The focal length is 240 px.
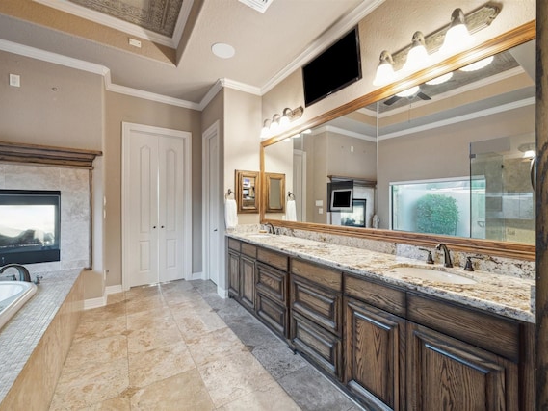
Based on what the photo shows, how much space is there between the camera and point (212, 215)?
363cm

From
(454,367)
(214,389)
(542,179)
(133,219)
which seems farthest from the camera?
(133,219)

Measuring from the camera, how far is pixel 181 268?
3.94 metres

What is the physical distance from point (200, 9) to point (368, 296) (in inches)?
101

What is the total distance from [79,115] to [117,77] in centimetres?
76

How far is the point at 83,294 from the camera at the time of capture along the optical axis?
2.74 meters

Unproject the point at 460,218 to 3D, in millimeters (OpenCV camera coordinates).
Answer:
(1159, 85, 1529)

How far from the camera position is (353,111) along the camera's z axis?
2183 mm

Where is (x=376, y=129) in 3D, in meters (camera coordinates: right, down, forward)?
(0.84, -0.63, 2.03)

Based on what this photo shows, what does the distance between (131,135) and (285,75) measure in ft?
7.73

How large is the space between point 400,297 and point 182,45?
3.11 meters

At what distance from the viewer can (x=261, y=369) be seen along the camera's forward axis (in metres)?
1.86

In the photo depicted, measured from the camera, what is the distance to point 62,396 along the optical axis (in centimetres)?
158

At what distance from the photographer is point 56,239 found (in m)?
2.64

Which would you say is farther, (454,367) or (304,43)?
(304,43)

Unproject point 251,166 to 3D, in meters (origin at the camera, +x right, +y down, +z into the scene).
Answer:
(-0.31, -0.53, 3.36)

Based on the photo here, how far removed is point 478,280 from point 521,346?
406mm

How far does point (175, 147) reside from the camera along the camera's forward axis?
387 centimetres

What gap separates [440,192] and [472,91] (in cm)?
62

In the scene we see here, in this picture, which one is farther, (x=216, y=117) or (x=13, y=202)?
(x=216, y=117)

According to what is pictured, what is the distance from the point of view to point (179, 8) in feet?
7.96

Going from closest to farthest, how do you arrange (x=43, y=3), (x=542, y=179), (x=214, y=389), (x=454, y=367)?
(x=542, y=179)
(x=454, y=367)
(x=214, y=389)
(x=43, y=3)
